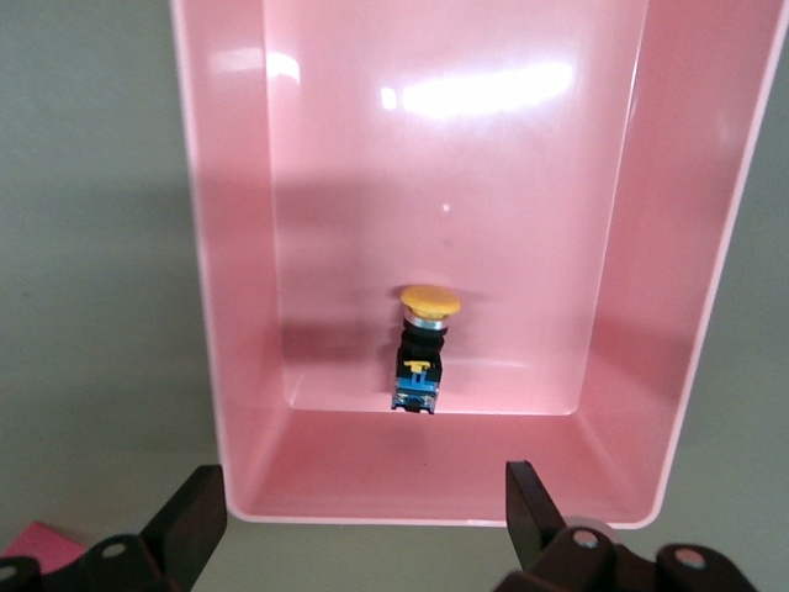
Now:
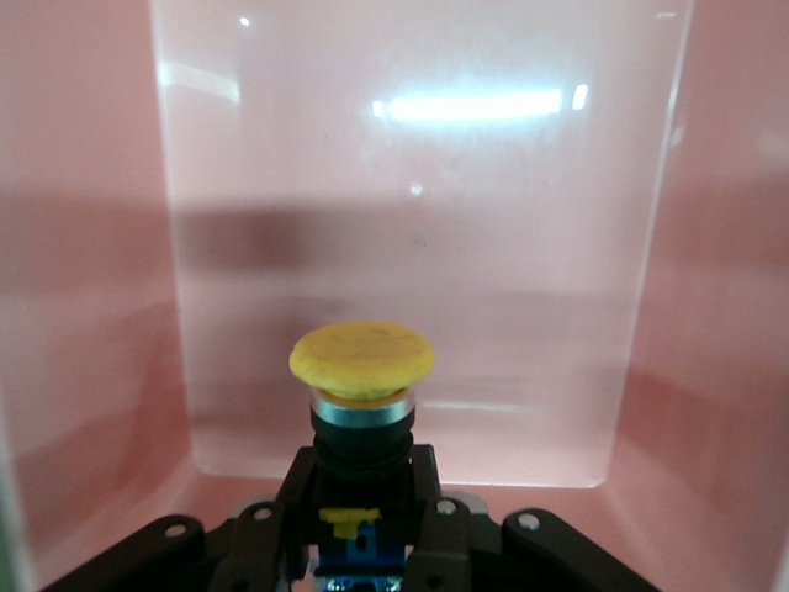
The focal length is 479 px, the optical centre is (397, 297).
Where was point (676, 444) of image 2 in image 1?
[621, 378]
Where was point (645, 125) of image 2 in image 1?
[604, 160]
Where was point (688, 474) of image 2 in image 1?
[627, 397]
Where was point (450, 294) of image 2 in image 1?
[468, 277]
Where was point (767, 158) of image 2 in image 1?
[673, 193]
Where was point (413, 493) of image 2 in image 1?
on the gripper
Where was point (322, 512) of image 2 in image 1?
moved
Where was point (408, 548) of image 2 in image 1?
moved
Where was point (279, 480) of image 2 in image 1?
[343, 411]
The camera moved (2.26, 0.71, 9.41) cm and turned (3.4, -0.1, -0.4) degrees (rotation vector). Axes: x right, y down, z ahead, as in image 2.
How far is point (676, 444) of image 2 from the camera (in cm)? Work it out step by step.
In image 1: (621, 378)
Lens distortion: small
Without the rotation = (621, 378) rotated by (-3.4, 0.1, 0.4) degrees = (624, 409)
Disparity in x = 624 - 676 = -52 px
Pixels from centre = 624 - 397 = 227 px
Depth = (focal length · move right - pixels from centre · move ahead) / disparity = (479 · 2.26 - 227 · 9.41) / (-52) = (1082.54 - 2136.07) / (-52) = -1053.53 / (-52) = 20.3 cm
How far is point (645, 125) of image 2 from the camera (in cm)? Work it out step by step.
In image 1: (604, 160)
Lens distortion: small
Without the rotation = (604, 160) rotated by (-3.4, 0.1, 0.4) degrees = (603, 192)
Disparity in y = 192 - 125 = 67 px
Pixels from centre = 192 - 297 = -105 px
Depth = (focal length · move down - pixels from centre · move ahead) / disparity = (479 · 0.71 - (-105) · 9.41) / 67 = (340.09 - (-988.05)) / 67 = 1328.14 / 67 = 19.8 cm
